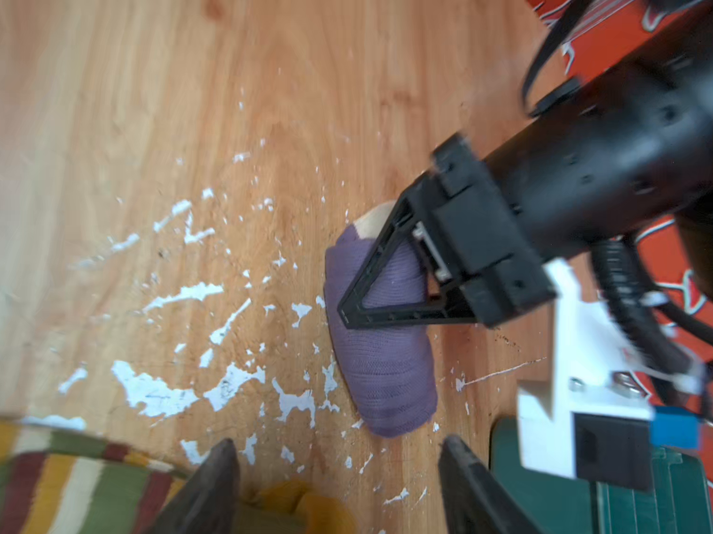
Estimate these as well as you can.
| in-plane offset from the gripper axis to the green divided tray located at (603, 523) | 6.6 in to the right and 5.4 in down |
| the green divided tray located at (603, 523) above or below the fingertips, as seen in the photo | below |
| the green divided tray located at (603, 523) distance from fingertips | 8.7 in |
